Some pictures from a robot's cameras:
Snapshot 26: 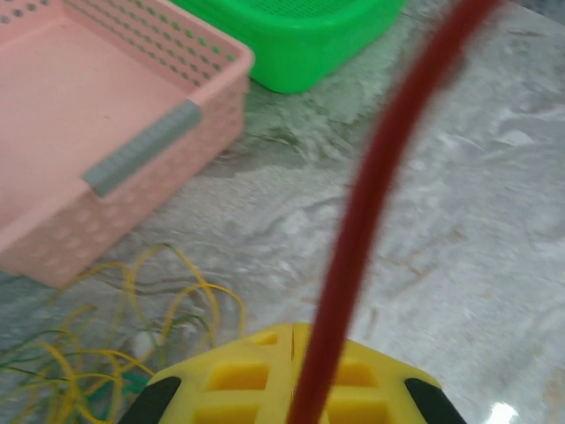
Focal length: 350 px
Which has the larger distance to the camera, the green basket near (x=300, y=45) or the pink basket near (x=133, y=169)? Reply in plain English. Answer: The green basket is farther.
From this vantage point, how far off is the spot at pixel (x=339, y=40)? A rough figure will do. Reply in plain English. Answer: That's 295 mm.
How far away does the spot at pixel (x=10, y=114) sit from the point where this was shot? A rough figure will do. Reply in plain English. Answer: 307 mm or so.
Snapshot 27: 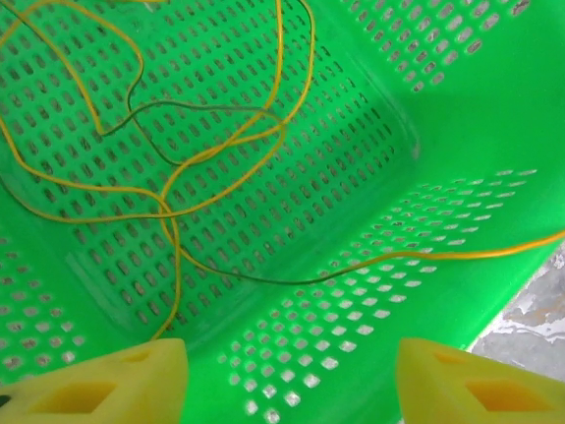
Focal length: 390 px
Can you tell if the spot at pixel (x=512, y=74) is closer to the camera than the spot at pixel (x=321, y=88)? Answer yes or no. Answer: yes
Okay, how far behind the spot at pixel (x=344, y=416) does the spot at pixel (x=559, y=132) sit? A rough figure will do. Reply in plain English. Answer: The spot at pixel (x=559, y=132) is 48 mm farther back.
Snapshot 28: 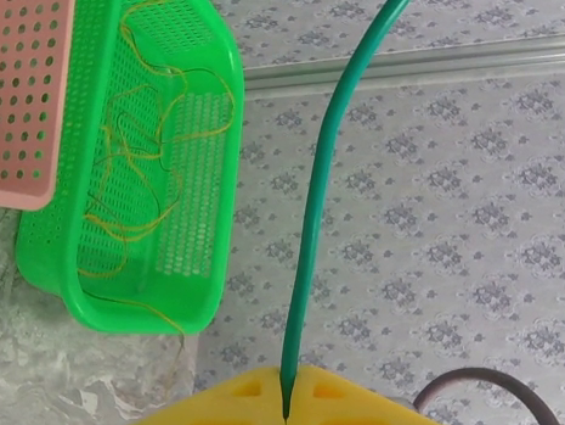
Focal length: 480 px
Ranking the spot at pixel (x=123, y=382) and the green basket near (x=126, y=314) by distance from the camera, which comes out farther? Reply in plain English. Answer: The spot at pixel (x=123, y=382) is further away.
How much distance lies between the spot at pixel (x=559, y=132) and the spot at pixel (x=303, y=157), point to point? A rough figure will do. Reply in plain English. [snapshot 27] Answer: It comes to 111 mm.
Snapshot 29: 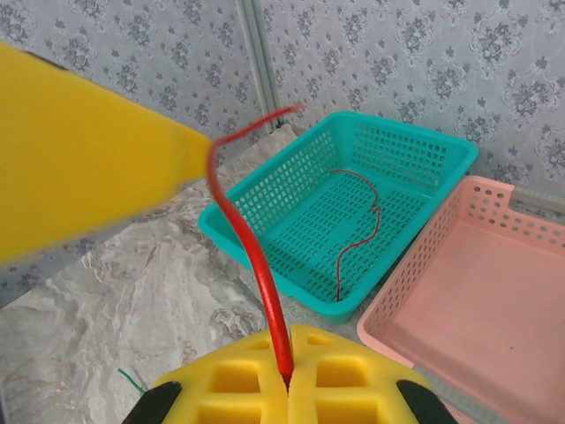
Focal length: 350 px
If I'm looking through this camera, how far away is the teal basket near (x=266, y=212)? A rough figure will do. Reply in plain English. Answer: Its depth is about 568 mm.
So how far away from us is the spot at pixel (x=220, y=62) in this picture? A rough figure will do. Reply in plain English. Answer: The camera is 742 mm from the spot at pixel (x=220, y=62).
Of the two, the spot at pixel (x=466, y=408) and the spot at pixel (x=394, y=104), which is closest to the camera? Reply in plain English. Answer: The nearer one is the spot at pixel (x=466, y=408).
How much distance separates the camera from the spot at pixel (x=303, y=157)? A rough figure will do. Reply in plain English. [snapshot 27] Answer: 202 mm from the camera.
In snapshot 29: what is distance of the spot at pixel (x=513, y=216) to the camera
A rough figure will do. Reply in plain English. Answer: The depth is 464 mm.
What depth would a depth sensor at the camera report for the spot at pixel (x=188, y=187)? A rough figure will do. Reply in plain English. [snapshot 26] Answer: 282 mm or so.
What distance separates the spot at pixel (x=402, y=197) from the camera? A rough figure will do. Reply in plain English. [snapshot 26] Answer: Depth: 289 mm.
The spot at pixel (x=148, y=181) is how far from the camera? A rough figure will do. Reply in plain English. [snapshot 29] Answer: Somewhere near 60 mm.
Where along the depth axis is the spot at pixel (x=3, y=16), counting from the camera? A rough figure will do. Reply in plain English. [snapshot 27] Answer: The spot at pixel (x=3, y=16) sits about 185 mm away.
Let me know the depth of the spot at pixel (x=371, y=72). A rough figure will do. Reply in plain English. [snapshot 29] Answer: The depth is 612 mm.
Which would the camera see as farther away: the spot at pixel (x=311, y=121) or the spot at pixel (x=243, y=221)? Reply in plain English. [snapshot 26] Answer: The spot at pixel (x=311, y=121) is the farther one.
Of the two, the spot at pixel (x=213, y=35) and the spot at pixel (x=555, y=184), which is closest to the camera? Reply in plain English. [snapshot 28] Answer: The spot at pixel (x=213, y=35), by the look of it.
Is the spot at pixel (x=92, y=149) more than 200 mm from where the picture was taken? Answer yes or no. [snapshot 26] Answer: yes
